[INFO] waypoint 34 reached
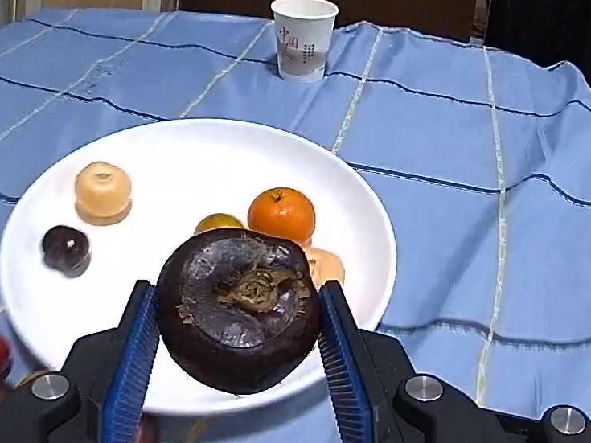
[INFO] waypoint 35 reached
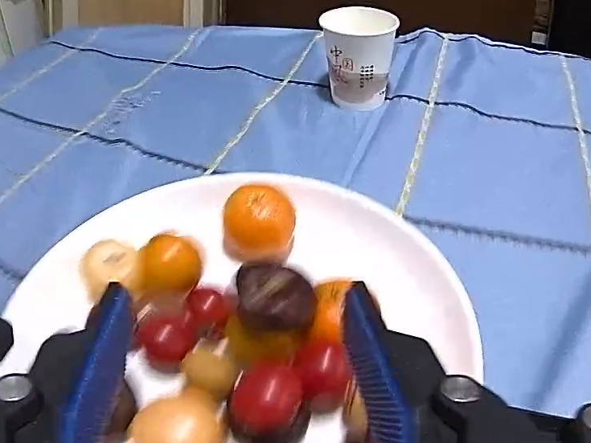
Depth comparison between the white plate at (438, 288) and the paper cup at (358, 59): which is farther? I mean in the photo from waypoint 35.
The paper cup
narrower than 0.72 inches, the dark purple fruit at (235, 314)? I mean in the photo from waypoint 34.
No
